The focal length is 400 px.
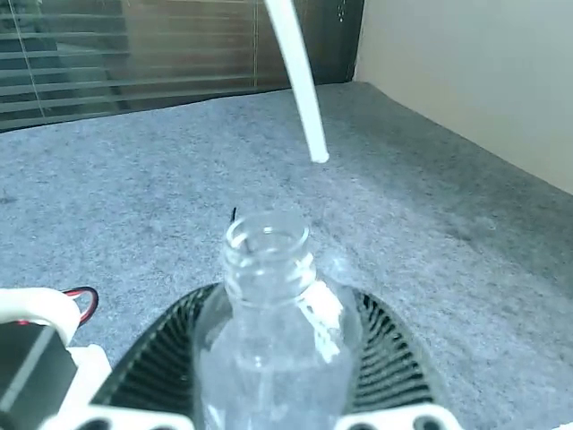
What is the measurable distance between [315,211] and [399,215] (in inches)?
3.40

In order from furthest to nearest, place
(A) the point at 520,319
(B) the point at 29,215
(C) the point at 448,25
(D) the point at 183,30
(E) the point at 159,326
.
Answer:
(D) the point at 183,30
(C) the point at 448,25
(B) the point at 29,215
(A) the point at 520,319
(E) the point at 159,326

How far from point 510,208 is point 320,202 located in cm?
20.5

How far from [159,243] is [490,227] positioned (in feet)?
1.049

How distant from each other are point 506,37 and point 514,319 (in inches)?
14.45

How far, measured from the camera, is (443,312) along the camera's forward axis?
0.311 m

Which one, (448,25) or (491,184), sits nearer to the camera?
(491,184)

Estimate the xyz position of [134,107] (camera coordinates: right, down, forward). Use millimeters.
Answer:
(-265, -175, 663)

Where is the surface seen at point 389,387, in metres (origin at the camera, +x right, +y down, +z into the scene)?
(0.020, 0.037, 0.086)

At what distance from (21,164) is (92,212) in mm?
143

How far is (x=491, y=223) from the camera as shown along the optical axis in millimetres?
412

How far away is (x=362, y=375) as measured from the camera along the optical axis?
0.091m

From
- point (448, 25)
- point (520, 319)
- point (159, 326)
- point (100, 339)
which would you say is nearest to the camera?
point (159, 326)

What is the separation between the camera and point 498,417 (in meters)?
0.246

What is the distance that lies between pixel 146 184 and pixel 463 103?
1.455ft

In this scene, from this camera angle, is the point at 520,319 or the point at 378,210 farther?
the point at 378,210

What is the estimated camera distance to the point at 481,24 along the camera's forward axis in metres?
0.527

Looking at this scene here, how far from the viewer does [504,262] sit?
1.185 feet

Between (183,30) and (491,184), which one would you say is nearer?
(491,184)

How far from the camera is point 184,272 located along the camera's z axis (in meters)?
0.334

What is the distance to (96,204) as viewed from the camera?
15.98 inches

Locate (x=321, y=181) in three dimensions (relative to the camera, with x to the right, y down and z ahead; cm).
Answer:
(2.9, -3.9, 46.3)

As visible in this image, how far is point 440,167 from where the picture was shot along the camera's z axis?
50.6 cm
